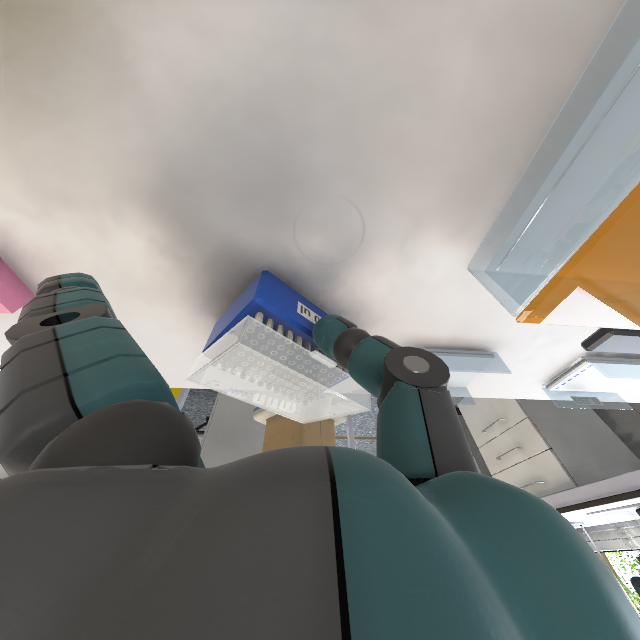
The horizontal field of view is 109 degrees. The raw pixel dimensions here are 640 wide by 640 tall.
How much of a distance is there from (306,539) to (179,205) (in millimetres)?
186

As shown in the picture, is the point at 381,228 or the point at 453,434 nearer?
the point at 453,434

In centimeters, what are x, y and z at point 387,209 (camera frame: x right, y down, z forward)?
(4.6, -7.5, 15.6)

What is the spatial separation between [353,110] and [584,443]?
2136mm

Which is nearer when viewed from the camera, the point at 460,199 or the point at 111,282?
the point at 460,199

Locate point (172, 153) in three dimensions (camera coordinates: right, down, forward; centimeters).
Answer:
(-8.6, -9.7, 13.3)

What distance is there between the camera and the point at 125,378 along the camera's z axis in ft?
0.166

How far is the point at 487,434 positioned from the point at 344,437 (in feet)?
4.930

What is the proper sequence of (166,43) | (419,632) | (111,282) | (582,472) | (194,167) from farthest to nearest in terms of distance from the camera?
(582,472) > (111,282) > (194,167) > (166,43) > (419,632)

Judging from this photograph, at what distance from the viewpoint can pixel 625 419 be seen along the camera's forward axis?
1.475 m

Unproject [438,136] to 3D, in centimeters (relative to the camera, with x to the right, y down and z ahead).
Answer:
(6.7, -10.4, 13.0)

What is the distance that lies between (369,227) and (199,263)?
13.3 cm

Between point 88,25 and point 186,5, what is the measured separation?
0.149ft

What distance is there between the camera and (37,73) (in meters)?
0.111

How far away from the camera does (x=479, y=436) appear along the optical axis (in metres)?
1.798

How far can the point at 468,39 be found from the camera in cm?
10.6

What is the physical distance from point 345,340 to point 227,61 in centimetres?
15.3

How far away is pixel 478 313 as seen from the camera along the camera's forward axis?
22.2cm

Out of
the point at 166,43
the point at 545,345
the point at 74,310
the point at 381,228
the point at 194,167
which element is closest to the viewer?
the point at 74,310

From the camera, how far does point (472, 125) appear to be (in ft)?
0.417

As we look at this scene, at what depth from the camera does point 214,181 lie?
5.62 inches

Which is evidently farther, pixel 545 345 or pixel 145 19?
pixel 545 345

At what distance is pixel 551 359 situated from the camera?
0.903 feet
